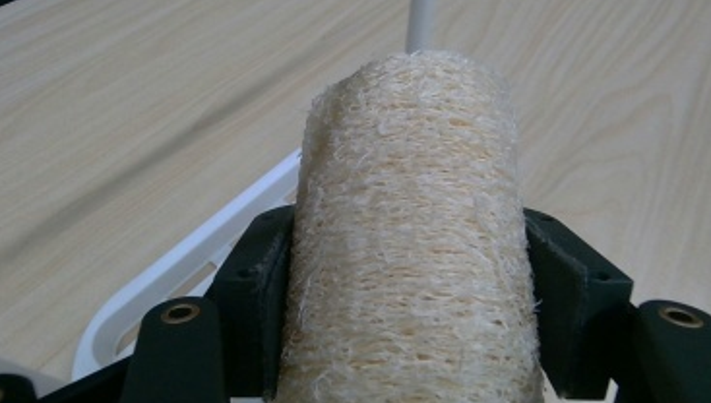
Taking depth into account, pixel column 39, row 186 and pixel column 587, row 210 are 25.7 cm apart.
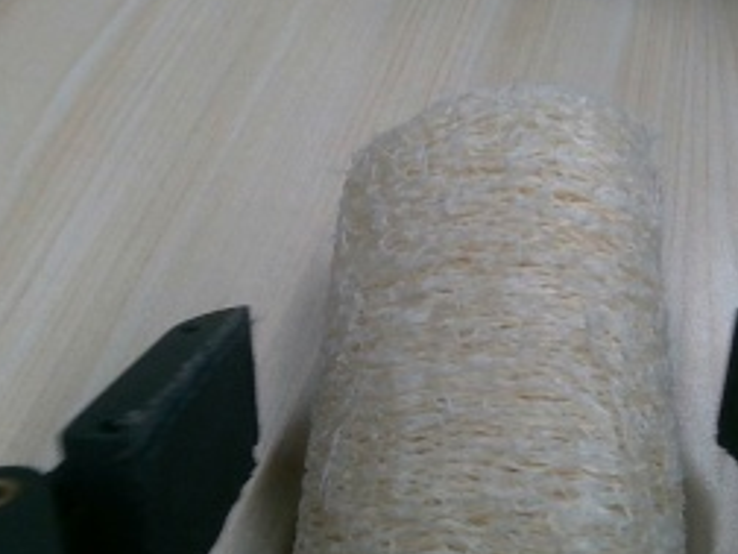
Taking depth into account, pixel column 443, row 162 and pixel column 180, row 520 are 5.1 cm apart.
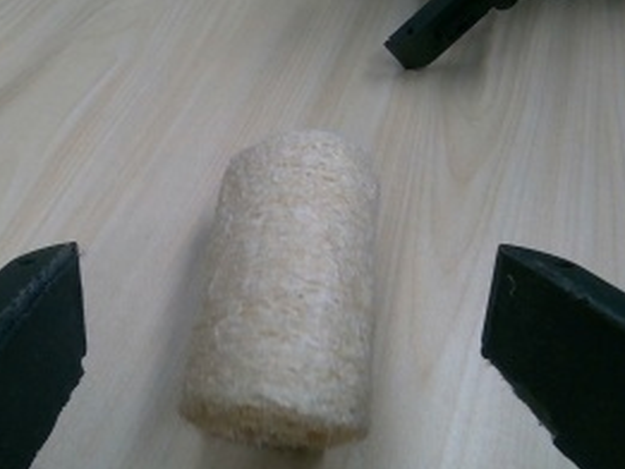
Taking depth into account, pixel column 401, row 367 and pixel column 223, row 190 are 7.7 cm apart.
